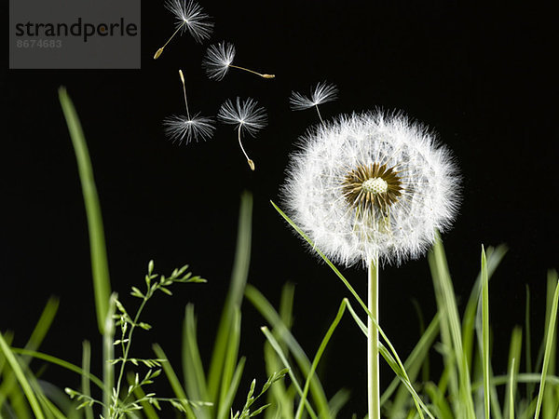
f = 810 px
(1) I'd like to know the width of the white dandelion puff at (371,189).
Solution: Roughly 0.047 m.
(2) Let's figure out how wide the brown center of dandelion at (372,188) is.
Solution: It measures about 0.016 m.
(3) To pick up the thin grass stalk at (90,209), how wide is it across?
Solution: roughly 0.004 m
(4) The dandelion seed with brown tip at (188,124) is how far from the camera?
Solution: 0.250 m.
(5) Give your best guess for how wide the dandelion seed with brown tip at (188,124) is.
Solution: Just about 0.014 m.
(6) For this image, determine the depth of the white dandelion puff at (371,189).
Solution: Roughly 0.209 m from the viewpoint.
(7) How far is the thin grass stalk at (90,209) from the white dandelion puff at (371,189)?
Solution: approx 0.075 m
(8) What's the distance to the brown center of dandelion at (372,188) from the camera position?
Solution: About 0.209 m.
